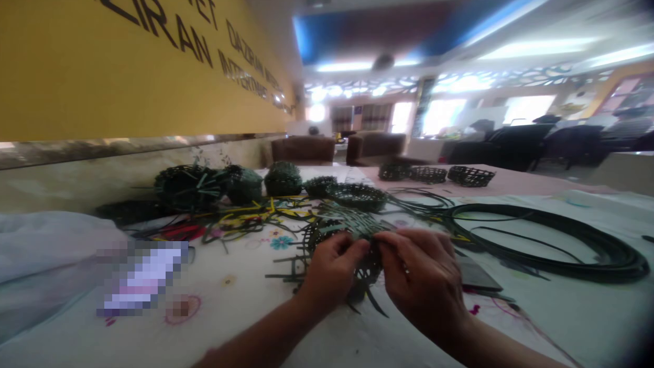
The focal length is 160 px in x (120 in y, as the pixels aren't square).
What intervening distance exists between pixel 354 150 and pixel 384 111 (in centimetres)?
480.8

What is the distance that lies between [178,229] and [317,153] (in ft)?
5.175

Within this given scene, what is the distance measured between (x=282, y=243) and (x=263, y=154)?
6.031 feet

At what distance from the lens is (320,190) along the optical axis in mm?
683

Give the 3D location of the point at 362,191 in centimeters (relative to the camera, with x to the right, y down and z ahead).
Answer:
(13.9, 4.2, 69.1)

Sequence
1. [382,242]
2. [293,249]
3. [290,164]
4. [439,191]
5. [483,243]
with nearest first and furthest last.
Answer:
1. [382,242]
2. [293,249]
3. [483,243]
4. [290,164]
5. [439,191]

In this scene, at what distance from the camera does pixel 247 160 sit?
1595 millimetres

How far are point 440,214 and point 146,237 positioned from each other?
0.923 meters

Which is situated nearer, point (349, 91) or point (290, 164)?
point (290, 164)

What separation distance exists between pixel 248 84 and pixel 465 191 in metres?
2.126

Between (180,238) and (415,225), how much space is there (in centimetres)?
70.1

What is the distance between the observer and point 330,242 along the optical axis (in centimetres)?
22.3

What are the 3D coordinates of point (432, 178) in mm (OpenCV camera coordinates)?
(543, -41, 946)

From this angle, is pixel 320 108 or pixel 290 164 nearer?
pixel 290 164

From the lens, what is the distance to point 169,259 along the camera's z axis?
12.42 inches

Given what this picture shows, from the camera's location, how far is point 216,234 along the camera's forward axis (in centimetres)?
44.3

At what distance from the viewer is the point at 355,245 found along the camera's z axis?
219mm

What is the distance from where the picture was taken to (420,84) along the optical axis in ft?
15.648

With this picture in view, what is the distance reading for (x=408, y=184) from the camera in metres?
0.890

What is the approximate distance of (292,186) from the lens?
704 mm

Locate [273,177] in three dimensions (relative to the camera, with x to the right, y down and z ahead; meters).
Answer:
(-0.228, -0.035, 0.671)

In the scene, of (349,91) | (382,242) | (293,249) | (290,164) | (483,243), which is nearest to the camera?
(382,242)
